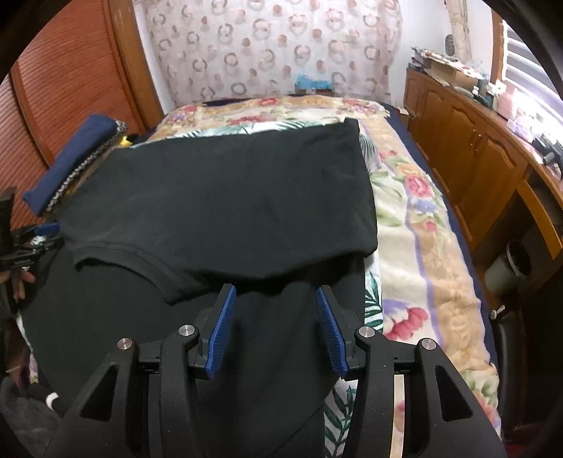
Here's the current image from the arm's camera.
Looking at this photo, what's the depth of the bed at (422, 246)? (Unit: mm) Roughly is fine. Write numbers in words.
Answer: Four hundred forty-eight millimetres.
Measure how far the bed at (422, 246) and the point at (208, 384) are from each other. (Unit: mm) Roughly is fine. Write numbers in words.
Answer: Five hundred thirty-five millimetres.
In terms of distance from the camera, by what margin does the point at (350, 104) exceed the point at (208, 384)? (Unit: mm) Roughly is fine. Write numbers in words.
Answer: Nine hundred fifty-two millimetres.
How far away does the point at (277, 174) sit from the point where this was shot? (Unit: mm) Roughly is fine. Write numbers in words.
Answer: Two hundred thirteen millimetres.
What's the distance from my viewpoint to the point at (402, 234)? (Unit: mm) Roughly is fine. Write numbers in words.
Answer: Four hundred seventy-six millimetres.
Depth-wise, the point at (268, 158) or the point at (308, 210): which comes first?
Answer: The point at (308, 210).
